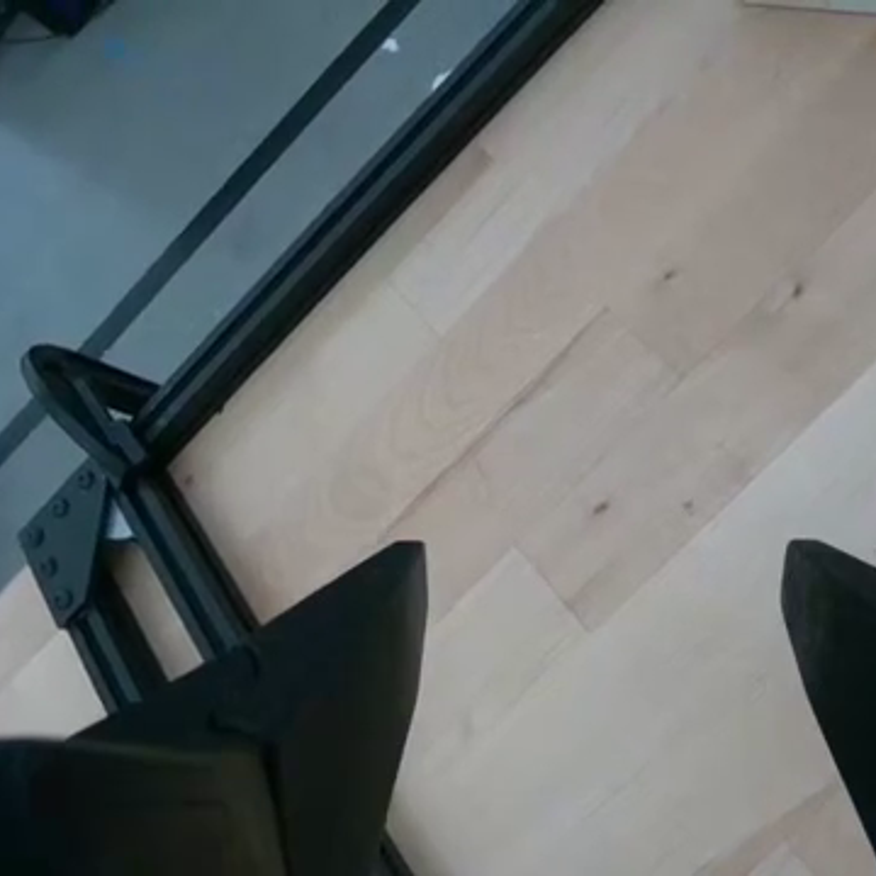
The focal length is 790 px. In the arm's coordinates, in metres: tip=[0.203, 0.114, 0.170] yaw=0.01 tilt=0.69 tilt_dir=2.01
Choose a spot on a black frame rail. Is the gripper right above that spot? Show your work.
Black frame rail: at (120, 475)
Going straight down, the gripper lands at: (741, 632)
Offset right in the image ~ -0.277 m
Offset up in the image ~ 0.074 m
Image right, in the arm's axes = (cos(yaw), sin(yaw)) = (cos(0.01), sin(0.01)) = (1.000, 0.010)
Image up, in the arm's axes = (-sin(yaw), cos(yaw)) = (-0.010, 1.000)
Move = offset right * image right + offset up * image up = -0.277 * (1.000, 0.010) + 0.074 * (-0.010, 1.000) = (-0.278, 0.071) m
Goal = tip + move = (0.203, 0.114) + (-0.278, 0.071) = (-0.075, 0.185) m
Distance to move = sqrt((-0.278)**2 + 0.071**2) = 0.287 m
Lined up (within 0.02 m)? 0.287 >= 0.02, so no
